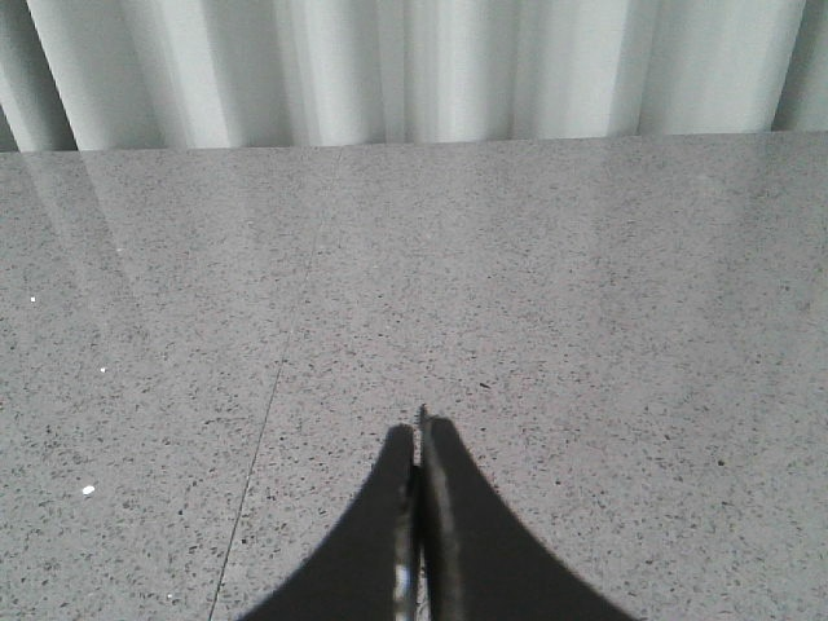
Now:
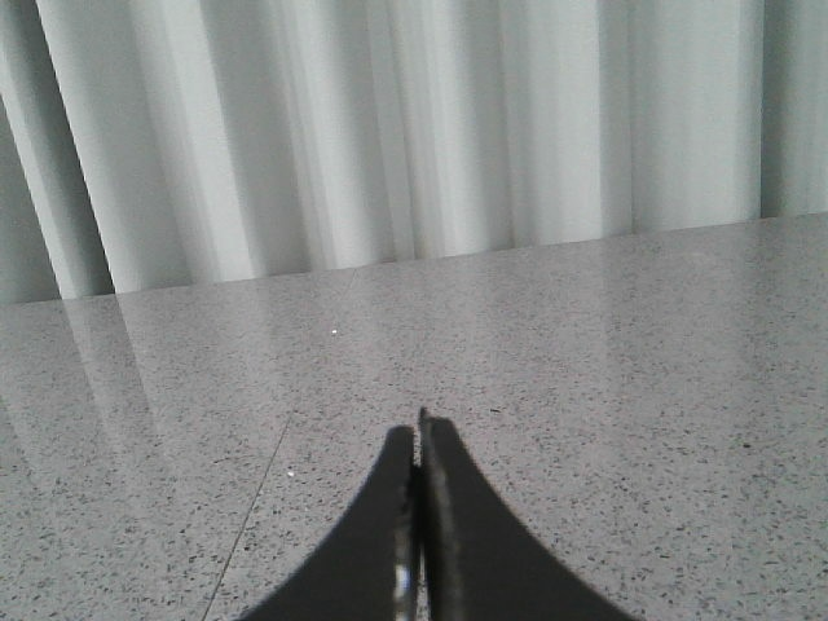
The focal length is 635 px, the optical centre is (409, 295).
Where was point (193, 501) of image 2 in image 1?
[188, 474]
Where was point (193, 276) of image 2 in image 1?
[163, 136]
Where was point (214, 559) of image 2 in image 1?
[213, 552]
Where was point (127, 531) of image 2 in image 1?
[125, 505]
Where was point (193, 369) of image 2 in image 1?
[174, 284]
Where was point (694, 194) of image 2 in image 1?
[712, 95]
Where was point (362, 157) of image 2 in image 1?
[356, 22]
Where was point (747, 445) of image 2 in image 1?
[721, 462]
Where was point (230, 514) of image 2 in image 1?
[226, 495]
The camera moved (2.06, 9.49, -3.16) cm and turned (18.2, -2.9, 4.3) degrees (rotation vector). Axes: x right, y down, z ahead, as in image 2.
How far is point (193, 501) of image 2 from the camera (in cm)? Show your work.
In image 1: (188, 474)
Lens distortion: small
With the camera's turn undone = (188, 474) rotated by (-18.2, 2.9, -4.3) degrees = (215, 735)
Disparity in y = 735 - 501 = 234 px
Pixels from centre = 735 - 295 = 440 px
Depth = (focal length * move down - pixels from centre * move ahead) / disparity = (635 * 9.49 - 440 * (-3.16)) / 234 = (6026.15 - (-1390.4)) / 234 = 7416.55 / 234 = 31.7 cm
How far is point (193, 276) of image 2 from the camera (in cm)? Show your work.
In image 1: (163, 136)
Lens distortion: small
With the camera's turn undone = (163, 136) rotated by (-18.2, 2.9, -4.3) degrees = (201, 359)
Disparity in y = 359 - 276 = 83 px
Pixels from centre = 359 - 295 = 64 px
Depth = (focal length * move down - pixels from centre * move ahead) / disparity = (635 * 9.49 - 64 * (-3.16)) / 83 = (6026.15 - (-202.24)) / 83 = 6228.39 / 83 = 75.0 cm
